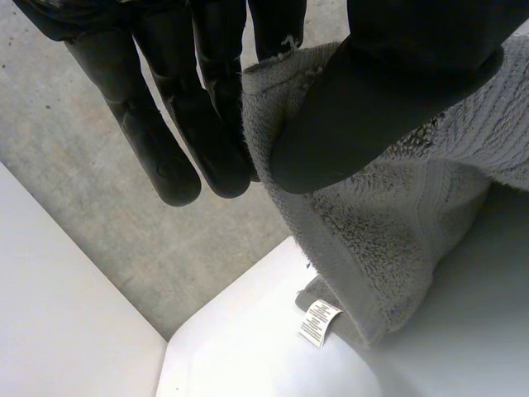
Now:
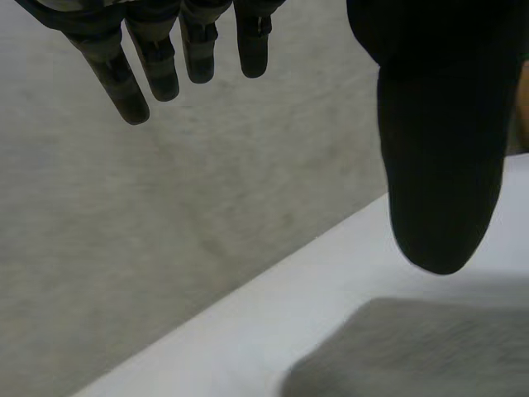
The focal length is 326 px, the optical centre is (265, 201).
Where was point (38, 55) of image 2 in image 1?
out of view
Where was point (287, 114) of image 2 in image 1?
out of view
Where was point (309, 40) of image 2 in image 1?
out of view
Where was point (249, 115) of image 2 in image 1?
out of view
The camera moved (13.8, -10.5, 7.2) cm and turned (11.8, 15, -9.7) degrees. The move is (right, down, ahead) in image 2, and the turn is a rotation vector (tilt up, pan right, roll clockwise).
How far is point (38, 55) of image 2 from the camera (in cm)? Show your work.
In image 1: out of view, so can't triangulate
Depth ≈ 55.3 cm
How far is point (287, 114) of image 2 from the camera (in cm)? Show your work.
In image 1: out of view, so can't triangulate
Depth ≈ 75.3 cm
